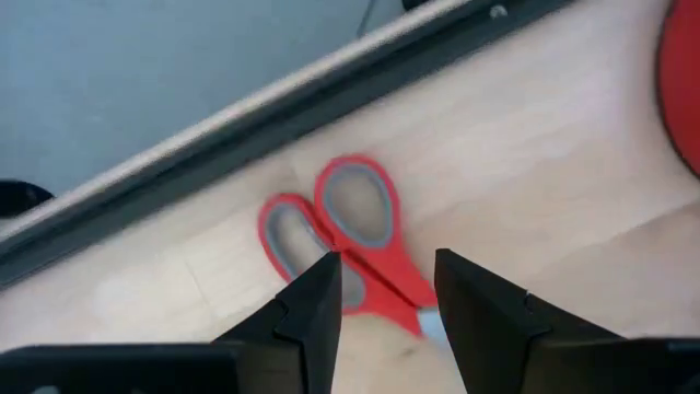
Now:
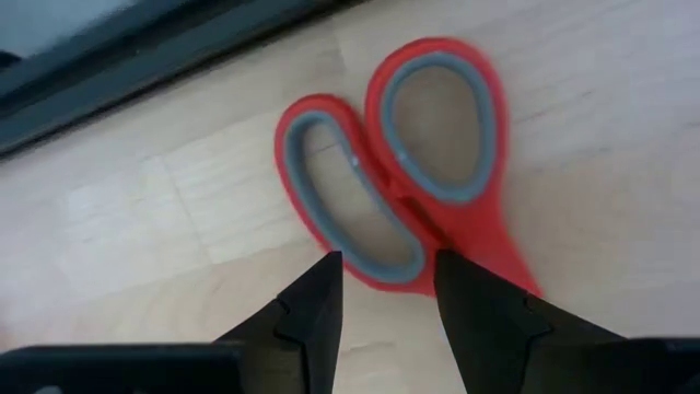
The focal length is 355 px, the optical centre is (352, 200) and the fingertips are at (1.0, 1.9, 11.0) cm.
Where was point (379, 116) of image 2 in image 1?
[323, 201]
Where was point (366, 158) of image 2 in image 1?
[318, 228]
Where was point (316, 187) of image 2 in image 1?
[287, 253]
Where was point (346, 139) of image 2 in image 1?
[304, 218]
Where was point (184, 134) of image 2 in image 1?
[192, 229]
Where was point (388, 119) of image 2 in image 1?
[329, 203]
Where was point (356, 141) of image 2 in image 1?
[310, 218]
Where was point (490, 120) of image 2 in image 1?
[386, 200]
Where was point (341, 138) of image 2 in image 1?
[301, 217]
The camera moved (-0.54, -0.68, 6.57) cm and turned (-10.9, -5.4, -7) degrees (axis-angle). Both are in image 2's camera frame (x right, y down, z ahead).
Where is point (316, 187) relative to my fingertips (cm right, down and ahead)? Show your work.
In image 1: (287, 253)
Lens distortion: small
With the camera's turn undone = (287, 253) rotated by (10.9, 5.4, 7) degrees = (320, 179)
Parallax in y = 179 - 187 = -8 px, too small to triangulate
Depth ≈ 12.1 cm
Right of the camera = (x - centre x) · depth / focal length = (316 - 352) · 12.1 / 355 = -1.2 cm
Down from the camera = (y - centre y) · depth / focal length = (187 - 200) · 12.1 / 355 = -0.4 cm
From the fingertips = (right, down, depth) - fingertips = (-1.2, -0.4, 12.1) - (1.0, 1.9, 11.0) = (-2.2, -2.3, 1.1) cm
Between the fingers? no
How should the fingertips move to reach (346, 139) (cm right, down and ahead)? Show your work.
In image 1: (304, 218)
Lens distortion: small
With the camera's turn undone = (304, 218) rotated by (10.9, 5.4, 7) degrees = (340, 146)
Parallax in y = 146 - 139 = 7 px, too small to triangulate
Depth ≈ 10.9 cm
Right of the camera = (x - centre x) · depth / focal length = (346 - 352) · 10.9 / 355 = -0.2 cm
Down from the camera = (y - centre y) · depth / focal length = (139 - 200) · 10.9 / 355 = -1.9 cm
From the fingertips = (right, down, depth) - fingertips = (-0.2, -1.9, 10.9) - (1.0, 1.9, 11.0) = (-1.2, -3.8, -0.1) cm
Between the fingers? no
